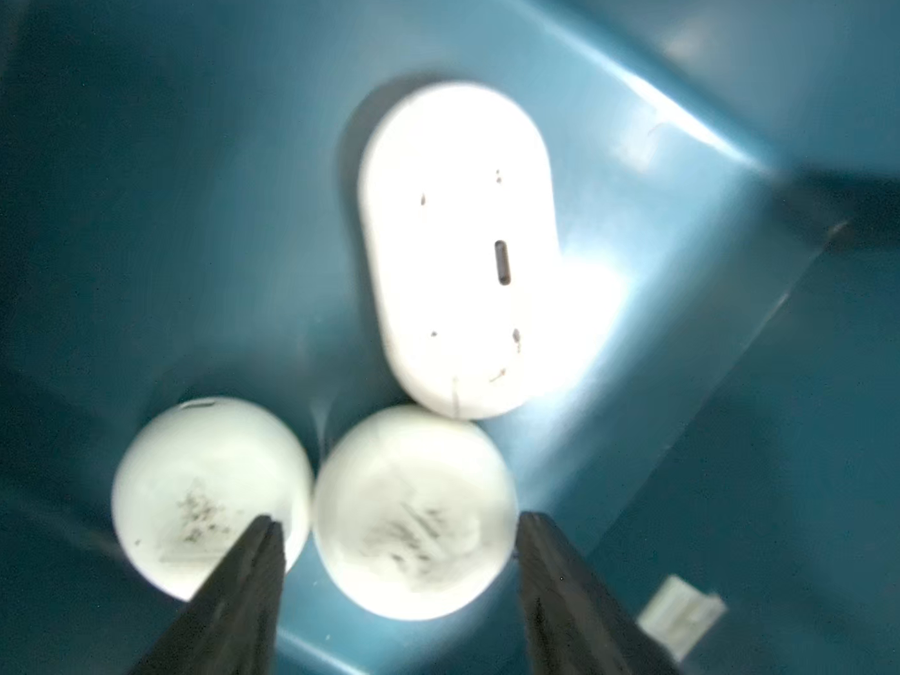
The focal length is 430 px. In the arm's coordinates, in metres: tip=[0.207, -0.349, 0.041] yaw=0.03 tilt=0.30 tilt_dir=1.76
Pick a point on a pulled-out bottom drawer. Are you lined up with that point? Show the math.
Pulled-out bottom drawer: pixel (182, 202)
Where the gripper would land: (400, 509)
Offset right in the image ~ -0.056 m
Offset up in the image ~ 0.067 m
Image right, in the arm's axes = (cos(yaw), sin(yaw)) = (cos(0.03), sin(0.03)) = (1.000, 0.030)
Image up, in the arm's axes = (-sin(yaw), cos(yaw)) = (-0.030, 1.000)
Move = offset right * image right + offset up * image up = -0.056 * (1.000, 0.030) + 0.067 * (-0.030, 1.000) = (-0.058, 0.065) m
Goal = tip + move = (0.207, -0.349) + (-0.058, 0.065) = (0.149, -0.284) m
Length of the move = sqrt((-0.058)**2 + 0.065**2) = 0.087 m
Lined up (within 0.02 m)? 0.087 >= 0.02, so no
